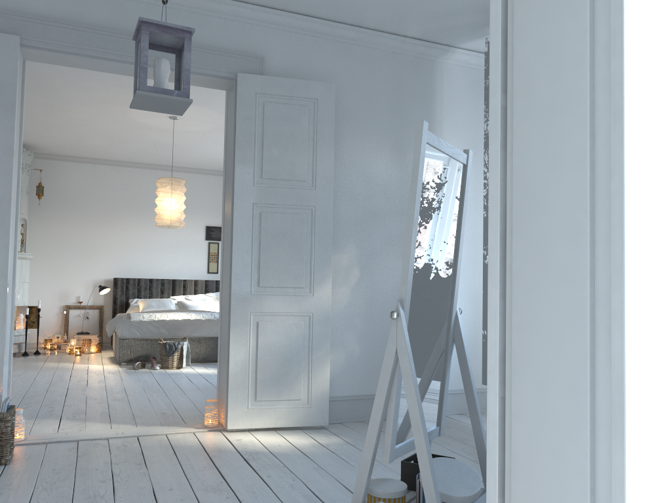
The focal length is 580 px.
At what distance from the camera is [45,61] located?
143 inches

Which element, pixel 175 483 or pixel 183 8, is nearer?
pixel 175 483

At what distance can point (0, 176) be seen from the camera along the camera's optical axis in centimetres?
327

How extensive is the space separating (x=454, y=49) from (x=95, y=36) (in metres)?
2.56

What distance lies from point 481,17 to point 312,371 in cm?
266

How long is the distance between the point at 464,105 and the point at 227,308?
2.45 meters

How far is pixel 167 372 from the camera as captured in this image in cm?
627

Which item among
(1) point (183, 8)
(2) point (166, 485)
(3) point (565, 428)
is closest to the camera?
(3) point (565, 428)

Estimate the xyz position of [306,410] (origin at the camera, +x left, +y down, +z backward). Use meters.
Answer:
(0.19, 0.98, -3.85)

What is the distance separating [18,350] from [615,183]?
8.44m

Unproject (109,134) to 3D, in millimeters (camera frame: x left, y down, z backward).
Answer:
(2837, -1600, -7282)

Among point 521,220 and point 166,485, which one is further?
point 166,485

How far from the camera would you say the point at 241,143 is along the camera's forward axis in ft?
12.5

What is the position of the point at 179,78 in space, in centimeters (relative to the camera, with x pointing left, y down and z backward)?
(66, -77, -245)

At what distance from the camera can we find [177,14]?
377 centimetres

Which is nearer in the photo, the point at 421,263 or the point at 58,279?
the point at 421,263

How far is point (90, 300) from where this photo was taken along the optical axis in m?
8.65

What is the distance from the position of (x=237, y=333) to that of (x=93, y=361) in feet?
13.4

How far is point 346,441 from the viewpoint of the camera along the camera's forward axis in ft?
11.7

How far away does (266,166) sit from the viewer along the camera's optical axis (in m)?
3.85

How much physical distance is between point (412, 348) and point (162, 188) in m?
4.93

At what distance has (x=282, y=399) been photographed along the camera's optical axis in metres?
3.81

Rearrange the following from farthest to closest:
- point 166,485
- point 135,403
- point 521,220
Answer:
point 135,403, point 166,485, point 521,220
